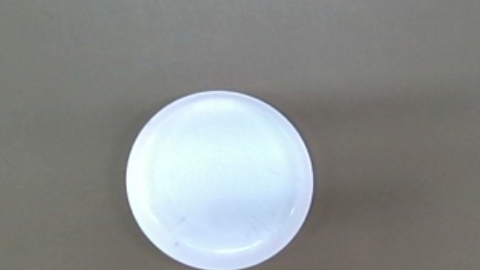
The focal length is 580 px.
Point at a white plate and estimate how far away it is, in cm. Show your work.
Position in the image: (221, 181)
Opposite edges: (125, 181), (313, 181)
Size in pixels = 313 − 125 = 188 px
Actual size ≈ 18.6 cm
Distance from the camera = focal length × actual size / size in pixels = 580 × 18.6 / 188 = 57.4 cm
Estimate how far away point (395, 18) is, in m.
0.56
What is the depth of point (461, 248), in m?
0.61
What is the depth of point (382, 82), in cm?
57.1
